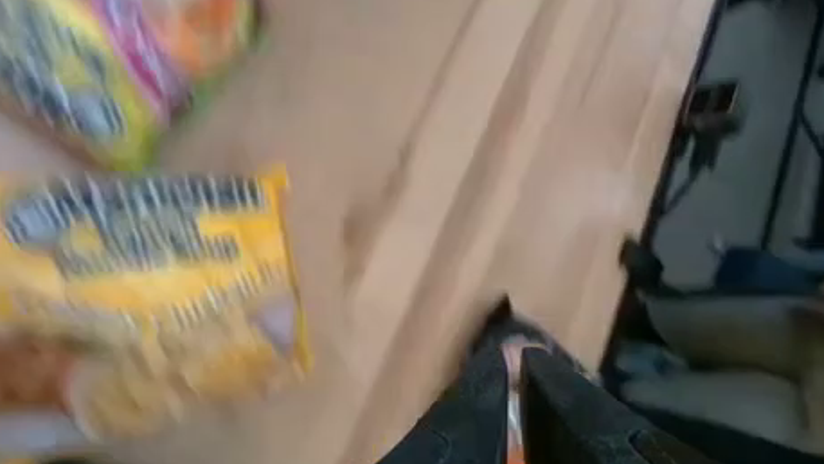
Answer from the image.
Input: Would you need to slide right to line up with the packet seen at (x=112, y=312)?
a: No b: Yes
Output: a
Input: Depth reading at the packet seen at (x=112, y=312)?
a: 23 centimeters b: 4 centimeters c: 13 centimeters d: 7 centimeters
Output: a
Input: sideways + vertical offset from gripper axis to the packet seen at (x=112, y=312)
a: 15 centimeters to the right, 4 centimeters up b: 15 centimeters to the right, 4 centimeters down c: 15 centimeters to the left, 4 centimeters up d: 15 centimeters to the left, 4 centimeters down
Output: d
